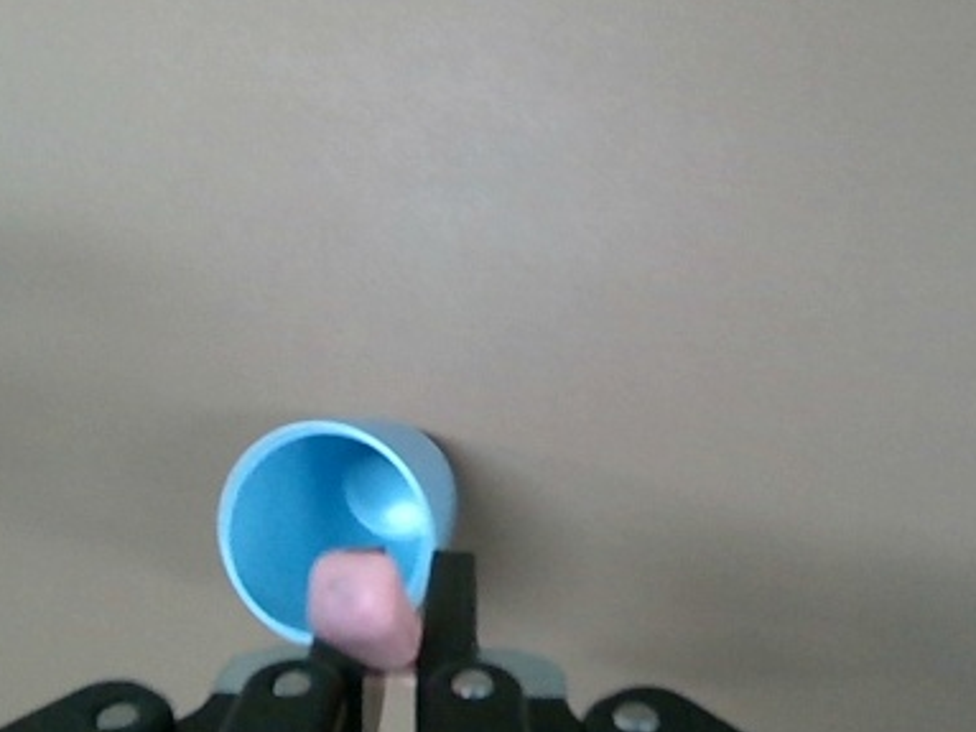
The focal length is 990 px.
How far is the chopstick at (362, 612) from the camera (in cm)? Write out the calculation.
True span ≈ 1.5 cm
Endpoints: (309, 612), (419, 612)
Span in pixels = 419 − 309 = 110 px
Distance = focal length × true span ÷ span in pixels = 990 × 1.5 ÷ 110 = 13.5 cm
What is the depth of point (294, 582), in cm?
38.7
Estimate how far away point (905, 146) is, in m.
0.422
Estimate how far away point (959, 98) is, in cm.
42.0
